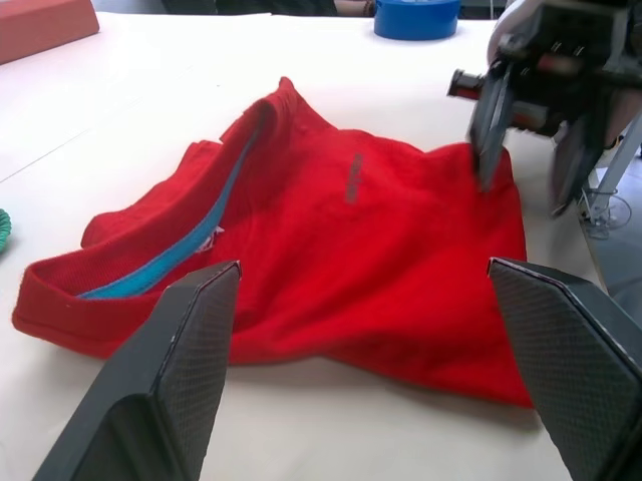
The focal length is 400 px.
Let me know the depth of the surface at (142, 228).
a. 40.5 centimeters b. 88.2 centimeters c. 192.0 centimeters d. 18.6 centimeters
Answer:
d
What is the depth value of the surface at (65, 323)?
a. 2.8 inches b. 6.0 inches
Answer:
b
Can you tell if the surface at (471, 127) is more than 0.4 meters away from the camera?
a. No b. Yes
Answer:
a
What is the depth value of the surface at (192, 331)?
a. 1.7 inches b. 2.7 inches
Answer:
b
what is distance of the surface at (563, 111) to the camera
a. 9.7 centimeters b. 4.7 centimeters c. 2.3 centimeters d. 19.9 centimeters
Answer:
d
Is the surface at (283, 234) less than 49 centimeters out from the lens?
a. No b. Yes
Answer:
b
